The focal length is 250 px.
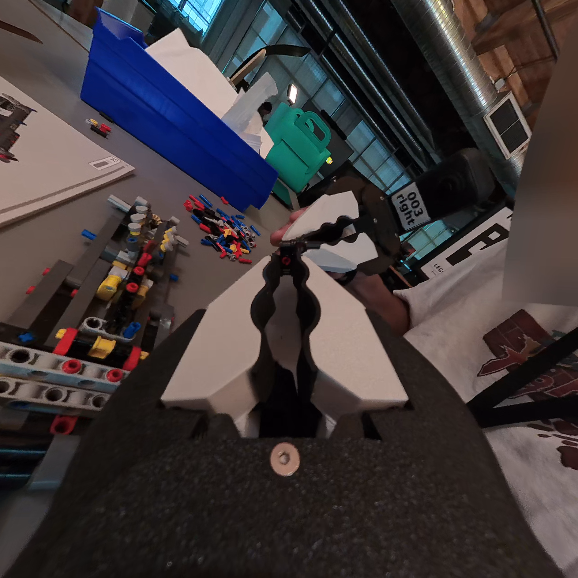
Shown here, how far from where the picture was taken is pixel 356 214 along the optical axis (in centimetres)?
21.3

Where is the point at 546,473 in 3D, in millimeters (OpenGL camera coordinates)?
(185, -133, -179)

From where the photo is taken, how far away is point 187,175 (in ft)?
1.339

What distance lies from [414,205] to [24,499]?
0.997ft

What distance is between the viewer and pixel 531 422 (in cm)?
20.2

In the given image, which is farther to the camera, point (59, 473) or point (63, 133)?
point (63, 133)

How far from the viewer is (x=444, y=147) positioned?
4848mm

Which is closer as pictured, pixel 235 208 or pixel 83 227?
pixel 83 227

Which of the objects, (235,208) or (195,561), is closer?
(195,561)

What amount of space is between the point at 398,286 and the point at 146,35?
17.767ft

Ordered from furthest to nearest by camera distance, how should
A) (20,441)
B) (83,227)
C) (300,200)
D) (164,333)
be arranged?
(300,200)
(83,227)
(164,333)
(20,441)

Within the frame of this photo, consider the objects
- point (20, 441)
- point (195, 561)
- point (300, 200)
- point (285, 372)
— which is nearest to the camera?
point (195, 561)

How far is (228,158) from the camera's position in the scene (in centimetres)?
40.0

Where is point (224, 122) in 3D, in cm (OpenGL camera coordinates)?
(-9.6, 24.7, -36.5)

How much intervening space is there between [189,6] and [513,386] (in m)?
7.373

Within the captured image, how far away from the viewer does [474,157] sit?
18.8cm

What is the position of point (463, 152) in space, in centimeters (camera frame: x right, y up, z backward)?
(13.4, 10.5, -19.0)

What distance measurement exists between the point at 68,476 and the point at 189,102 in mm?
429

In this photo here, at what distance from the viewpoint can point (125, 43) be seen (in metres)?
0.296

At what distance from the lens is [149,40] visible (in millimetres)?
4042

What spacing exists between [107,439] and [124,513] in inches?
0.76

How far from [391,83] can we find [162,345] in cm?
597.6

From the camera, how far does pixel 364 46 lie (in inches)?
165.64
